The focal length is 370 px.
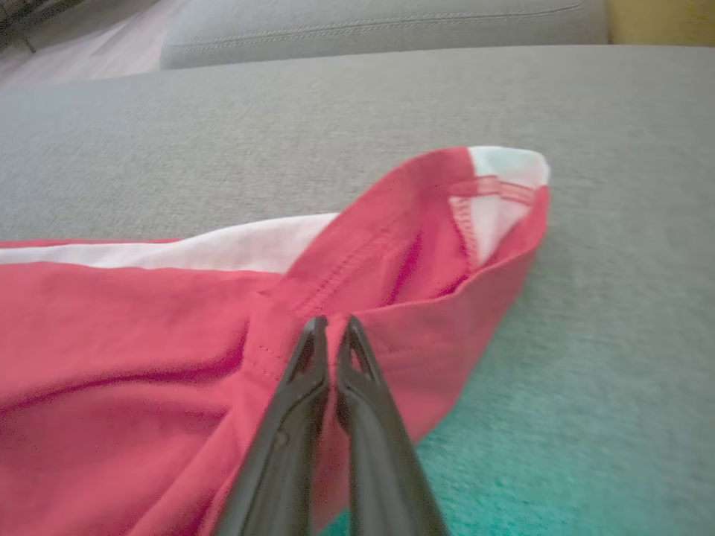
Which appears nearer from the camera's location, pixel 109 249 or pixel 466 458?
pixel 466 458

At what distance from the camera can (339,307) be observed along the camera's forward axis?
11.9 centimetres

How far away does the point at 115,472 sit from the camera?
0.306ft

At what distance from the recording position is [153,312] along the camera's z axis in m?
0.125

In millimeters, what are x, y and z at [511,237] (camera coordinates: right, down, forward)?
(55, -11, 137)

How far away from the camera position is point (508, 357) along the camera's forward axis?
0.118 metres

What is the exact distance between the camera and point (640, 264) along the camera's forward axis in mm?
133

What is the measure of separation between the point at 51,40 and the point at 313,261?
8.036 feet

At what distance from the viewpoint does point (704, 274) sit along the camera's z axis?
0.129 metres

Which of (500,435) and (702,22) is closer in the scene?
(500,435)

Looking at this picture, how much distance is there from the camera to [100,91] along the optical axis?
308 mm

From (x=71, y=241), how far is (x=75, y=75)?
5.546 feet

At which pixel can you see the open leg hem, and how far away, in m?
(491, 187), 0.141 m

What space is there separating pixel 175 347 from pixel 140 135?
185 mm

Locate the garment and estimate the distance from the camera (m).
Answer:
[74, 334], 0.117 m

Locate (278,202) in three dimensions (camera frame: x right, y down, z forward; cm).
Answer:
(-3.8, -3.1, 17.3)

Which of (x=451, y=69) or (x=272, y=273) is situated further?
(x=451, y=69)

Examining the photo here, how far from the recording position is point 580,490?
3.74 inches

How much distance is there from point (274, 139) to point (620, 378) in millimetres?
189
